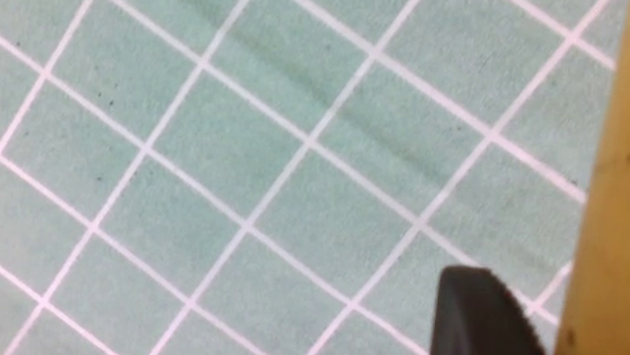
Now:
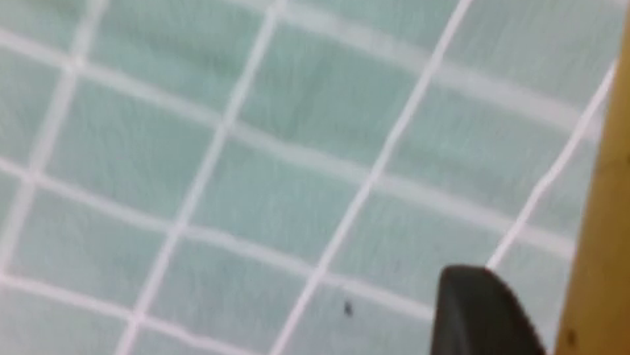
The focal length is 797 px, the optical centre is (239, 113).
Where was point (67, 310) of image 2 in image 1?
[237, 346]
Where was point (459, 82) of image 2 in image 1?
out of view
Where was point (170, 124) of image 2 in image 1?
[373, 210]
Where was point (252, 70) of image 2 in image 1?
[455, 183]
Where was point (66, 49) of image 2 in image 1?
[308, 128]
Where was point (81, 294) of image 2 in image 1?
[253, 335]
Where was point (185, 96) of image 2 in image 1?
[392, 190]
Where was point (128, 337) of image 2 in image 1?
out of view
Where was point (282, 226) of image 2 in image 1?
hidden
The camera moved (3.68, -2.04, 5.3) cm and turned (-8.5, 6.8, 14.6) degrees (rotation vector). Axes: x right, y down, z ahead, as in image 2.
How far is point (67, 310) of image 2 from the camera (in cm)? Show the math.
Same point in image 1: (237, 346)
Lens distortion: small
Without the rotation = (237, 346) rotated by (8.5, -6.8, -14.6) degrees = (187, 229)
Disparity in x = 187 - 67 = 120 px
Pixels from centre = 187 - 239 = -52 px
Depth = (focal length · move right - pixels from centre · move ahead) / disparity = (797 · 3.68 - (-52) · 5.3) / 120 = (2932.96 - (-275.6)) / 120 = 3208.56 / 120 = 26.7 cm
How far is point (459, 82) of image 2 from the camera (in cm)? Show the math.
Same point in image 1: out of view, so can't triangulate
Depth by eye ≈ 23.5 cm
